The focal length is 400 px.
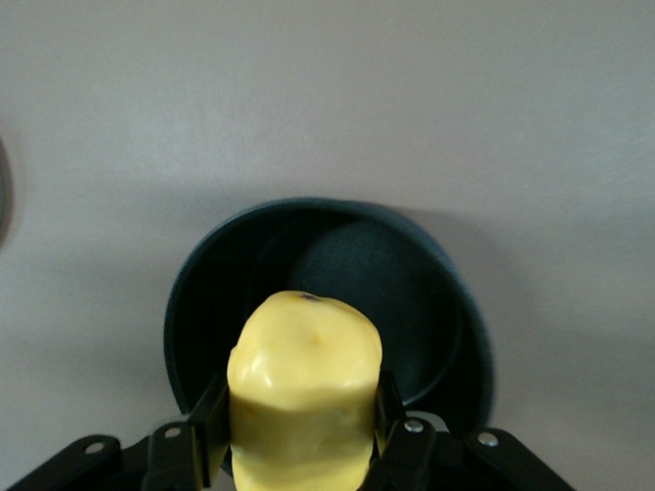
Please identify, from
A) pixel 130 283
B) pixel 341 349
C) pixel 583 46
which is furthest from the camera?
pixel 130 283

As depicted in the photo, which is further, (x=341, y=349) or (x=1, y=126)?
(x=1, y=126)

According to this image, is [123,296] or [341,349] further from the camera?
[123,296]

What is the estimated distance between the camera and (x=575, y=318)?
9.30 inches

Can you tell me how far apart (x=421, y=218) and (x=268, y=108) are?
0.412 feet

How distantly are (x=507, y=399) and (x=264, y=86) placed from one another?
0.259 metres

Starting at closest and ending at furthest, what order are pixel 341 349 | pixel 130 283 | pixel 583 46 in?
pixel 341 349, pixel 583 46, pixel 130 283

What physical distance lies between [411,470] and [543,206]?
7.61 inches

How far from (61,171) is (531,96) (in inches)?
13.75

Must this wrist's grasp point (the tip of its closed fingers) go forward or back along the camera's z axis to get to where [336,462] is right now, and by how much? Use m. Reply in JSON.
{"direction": "back", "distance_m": 0.022}

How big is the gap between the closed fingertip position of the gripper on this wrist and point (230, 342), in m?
0.114

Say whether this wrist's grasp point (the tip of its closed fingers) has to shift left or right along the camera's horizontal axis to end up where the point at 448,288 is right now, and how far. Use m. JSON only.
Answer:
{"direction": "right", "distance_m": 0.084}

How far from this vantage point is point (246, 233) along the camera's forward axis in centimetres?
22.9

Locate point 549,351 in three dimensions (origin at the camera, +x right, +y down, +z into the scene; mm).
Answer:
(135, 64, 242)

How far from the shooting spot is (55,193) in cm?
32.6

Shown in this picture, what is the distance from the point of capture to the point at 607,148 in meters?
0.220

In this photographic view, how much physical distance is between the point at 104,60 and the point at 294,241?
20.0cm

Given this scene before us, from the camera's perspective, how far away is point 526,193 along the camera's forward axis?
233 mm

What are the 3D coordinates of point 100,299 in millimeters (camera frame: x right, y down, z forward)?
(-193, 44, 331)

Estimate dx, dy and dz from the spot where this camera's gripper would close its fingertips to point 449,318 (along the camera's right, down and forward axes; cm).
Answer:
(8.6, -1.5, 8.3)

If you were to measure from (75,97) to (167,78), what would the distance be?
8.6cm

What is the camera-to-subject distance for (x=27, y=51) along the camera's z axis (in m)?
0.312

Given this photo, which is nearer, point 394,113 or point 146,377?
point 394,113

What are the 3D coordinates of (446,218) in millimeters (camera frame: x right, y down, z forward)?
(72, -18, 243)

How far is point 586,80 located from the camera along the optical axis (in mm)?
217

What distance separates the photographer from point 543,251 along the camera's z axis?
235 mm

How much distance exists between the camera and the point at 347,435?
14.1cm
